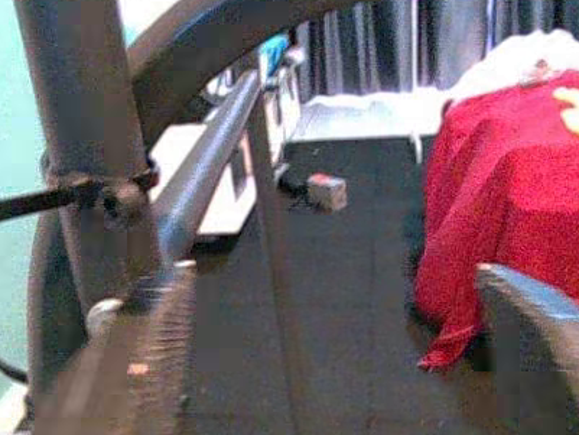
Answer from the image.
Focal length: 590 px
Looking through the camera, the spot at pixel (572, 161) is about 1242 mm away.
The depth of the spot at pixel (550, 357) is 82 mm.
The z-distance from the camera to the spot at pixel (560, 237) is 1172 mm.
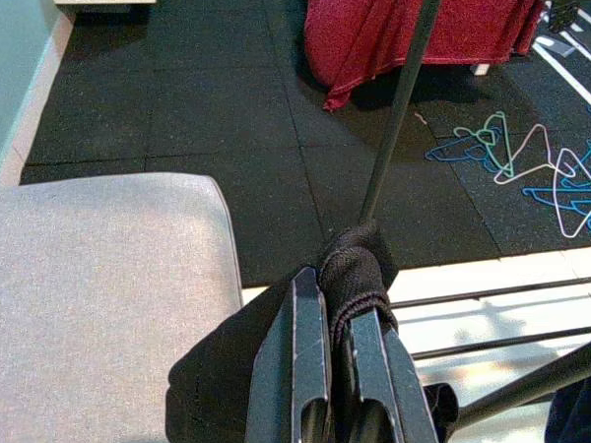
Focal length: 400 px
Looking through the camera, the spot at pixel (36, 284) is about 498 mm away.
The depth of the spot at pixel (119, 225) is 563 mm.
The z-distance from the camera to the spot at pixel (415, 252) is 1027 mm.
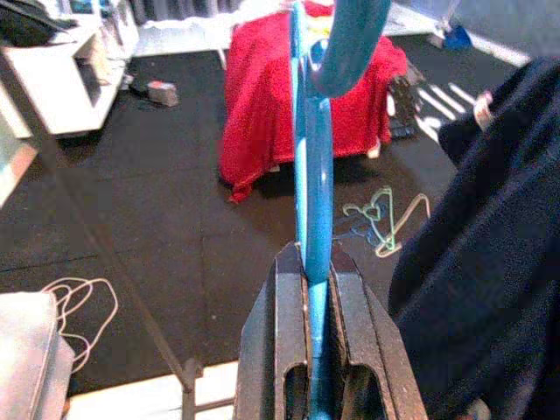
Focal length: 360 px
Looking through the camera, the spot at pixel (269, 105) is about 1188 mm away.
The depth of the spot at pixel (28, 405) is 558 mm.
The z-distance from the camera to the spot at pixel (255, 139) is 1267 mm.
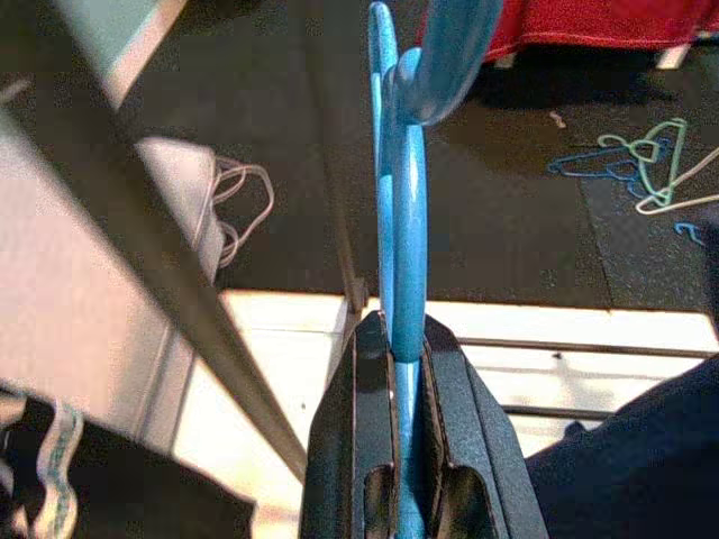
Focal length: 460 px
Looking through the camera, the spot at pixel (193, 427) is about 767 mm away.
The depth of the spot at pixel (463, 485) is 66 mm.
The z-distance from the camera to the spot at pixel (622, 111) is 1198 mm.
